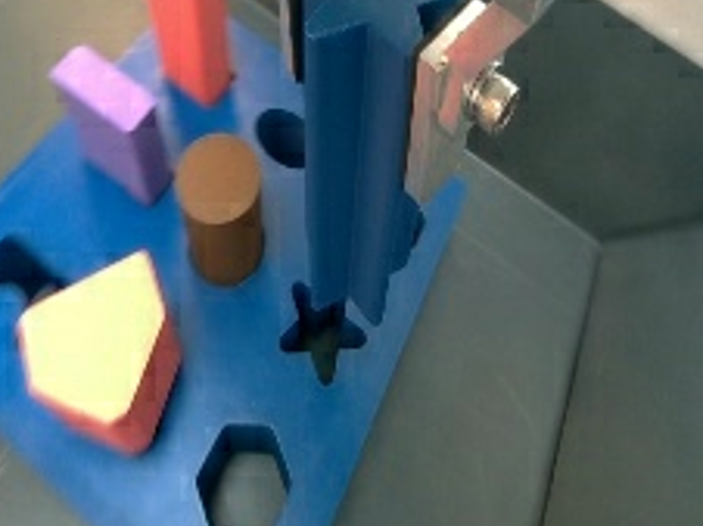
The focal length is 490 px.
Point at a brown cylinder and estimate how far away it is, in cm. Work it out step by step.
Location: (219, 182)
Edges: (186, 211), (261, 208)
Span in the image = √((261 - 186)² + (211 - 208)²) = 75 px
Actual span ≈ 3.5 cm
Distance = focal length × actual span / span in the image = 490 × 3.5 / 75 = 22.9 cm
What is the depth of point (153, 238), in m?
0.272
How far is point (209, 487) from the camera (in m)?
0.255
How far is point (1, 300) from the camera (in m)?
0.247
